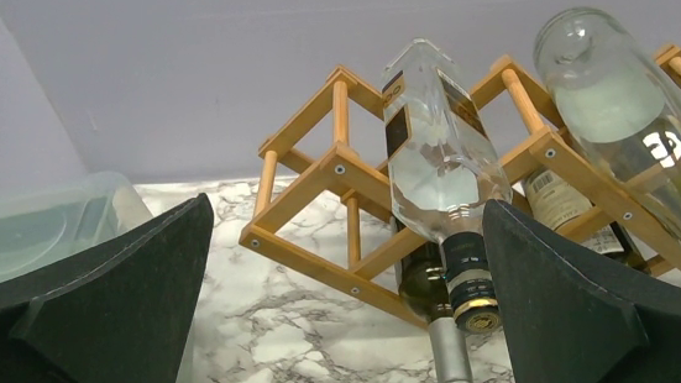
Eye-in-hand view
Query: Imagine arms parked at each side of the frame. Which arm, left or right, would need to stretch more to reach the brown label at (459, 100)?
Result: left
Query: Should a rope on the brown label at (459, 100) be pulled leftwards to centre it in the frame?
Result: yes
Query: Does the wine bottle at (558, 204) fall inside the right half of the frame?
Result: yes
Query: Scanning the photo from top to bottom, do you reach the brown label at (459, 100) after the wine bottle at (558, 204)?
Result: no
